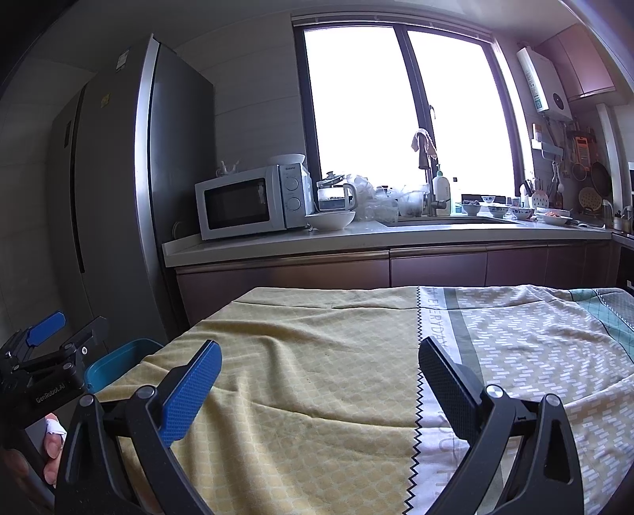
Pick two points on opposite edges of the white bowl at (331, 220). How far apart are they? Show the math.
Physical size ≈ 16.0 cm
Edges: (308, 223), (353, 219)
Size in the image = √((353 − 308)² + (223 − 219)²) = 45 px
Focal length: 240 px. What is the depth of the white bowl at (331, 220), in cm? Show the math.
Distance = focal length × physical size ÷ size in the image = 240 × 16.0 ÷ 45 = 85.3 cm
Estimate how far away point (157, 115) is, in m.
0.628
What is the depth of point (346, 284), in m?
0.716
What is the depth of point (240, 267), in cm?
72.8
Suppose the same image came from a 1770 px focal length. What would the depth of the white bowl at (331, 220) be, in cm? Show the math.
Distance = focal length × physical size ÷ size in the image = 1770 × 16.0 ÷ 45 = 629.3 cm
